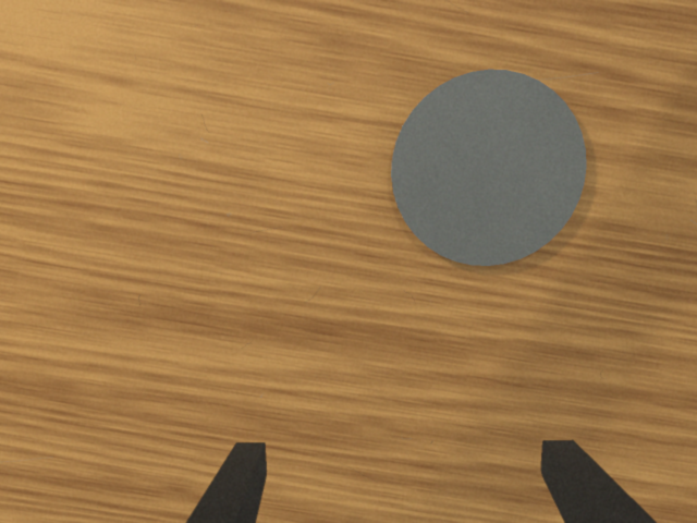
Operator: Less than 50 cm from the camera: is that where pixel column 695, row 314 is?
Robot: Yep
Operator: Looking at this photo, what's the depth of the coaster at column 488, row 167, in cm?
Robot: Maybe 23.3 cm.
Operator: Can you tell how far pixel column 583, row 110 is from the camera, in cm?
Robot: Depth: 23.2 cm.
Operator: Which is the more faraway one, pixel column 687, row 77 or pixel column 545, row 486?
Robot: Pixel column 545, row 486 is the farther one.
